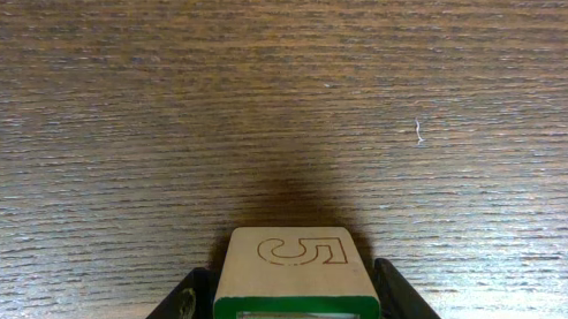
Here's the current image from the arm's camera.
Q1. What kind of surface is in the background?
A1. It is a dark brown surface with a wood grain.

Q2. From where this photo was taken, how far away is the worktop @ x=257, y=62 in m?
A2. around 0.089 meters

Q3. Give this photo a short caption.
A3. Number block held in a gripper

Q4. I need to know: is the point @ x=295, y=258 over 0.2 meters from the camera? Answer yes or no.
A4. no

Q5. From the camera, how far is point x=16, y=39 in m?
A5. around 0.086 meters

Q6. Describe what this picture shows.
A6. A gripper with dark fingers holds a block with a 5 on its pale top face and a green edge on the side facing the camera, over a brown wood-grain surface.

